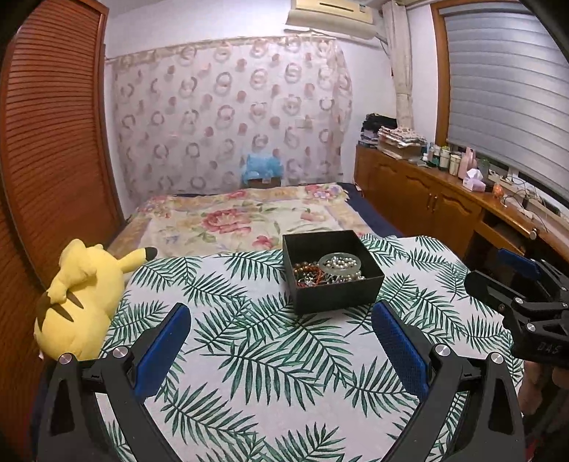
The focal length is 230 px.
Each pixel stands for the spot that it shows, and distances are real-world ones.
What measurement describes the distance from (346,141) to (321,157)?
13.45 inches

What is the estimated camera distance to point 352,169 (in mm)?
2304

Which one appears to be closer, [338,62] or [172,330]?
[172,330]

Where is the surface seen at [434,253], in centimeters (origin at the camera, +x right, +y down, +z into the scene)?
(33.6, 4.7, 42.3)

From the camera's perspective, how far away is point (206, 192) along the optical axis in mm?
2099

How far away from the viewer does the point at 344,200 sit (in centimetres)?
140.3

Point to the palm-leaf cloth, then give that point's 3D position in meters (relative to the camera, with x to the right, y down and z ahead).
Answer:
(264, 357), at (-0.025, 0.154, 0.244)

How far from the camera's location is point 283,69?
66.79 inches

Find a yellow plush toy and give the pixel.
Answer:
[79,298]

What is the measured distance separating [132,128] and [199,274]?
2.067 m

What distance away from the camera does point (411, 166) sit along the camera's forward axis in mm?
1452

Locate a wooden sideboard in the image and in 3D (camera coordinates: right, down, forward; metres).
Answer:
[429, 200], at (0.997, -0.222, 1.321)

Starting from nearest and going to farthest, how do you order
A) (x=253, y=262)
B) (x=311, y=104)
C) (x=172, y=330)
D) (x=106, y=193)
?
(x=172, y=330), (x=253, y=262), (x=106, y=193), (x=311, y=104)

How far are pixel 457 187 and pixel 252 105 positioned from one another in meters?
1.773

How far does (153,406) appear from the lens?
0.167 meters

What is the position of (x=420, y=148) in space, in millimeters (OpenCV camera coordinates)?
(1144, -704, 1569)

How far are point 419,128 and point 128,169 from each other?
9.294 feet

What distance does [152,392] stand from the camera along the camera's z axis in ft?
0.189

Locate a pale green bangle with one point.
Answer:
[340, 262]

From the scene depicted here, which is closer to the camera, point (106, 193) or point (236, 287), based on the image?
point (236, 287)

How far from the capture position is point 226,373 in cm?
22.2

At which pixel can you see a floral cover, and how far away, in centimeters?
(242, 217), 119.6 centimeters
